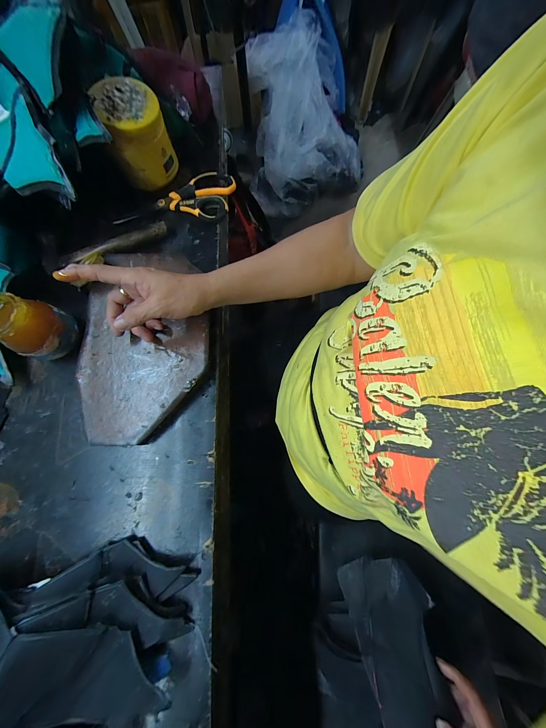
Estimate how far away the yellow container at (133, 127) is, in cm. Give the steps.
Edges: (110, 76), (161, 189)
Physical span ~ 18.9 cm
Span in pixels = sqrt((161 - 110)**2 + (189 - 76)**2) = 124 px
Focal length ~ 250 px
Distance = focal length * physical span / span in pixels = 250 * 18.9 / 124 = 38.1 cm
